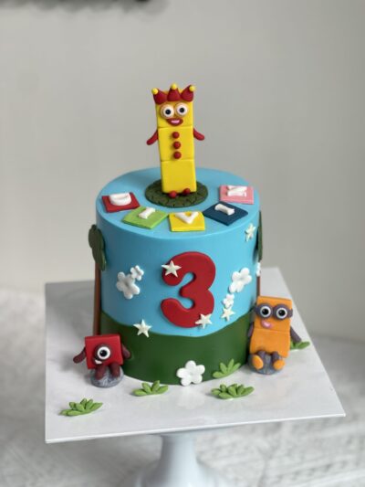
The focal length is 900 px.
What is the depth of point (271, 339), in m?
0.86
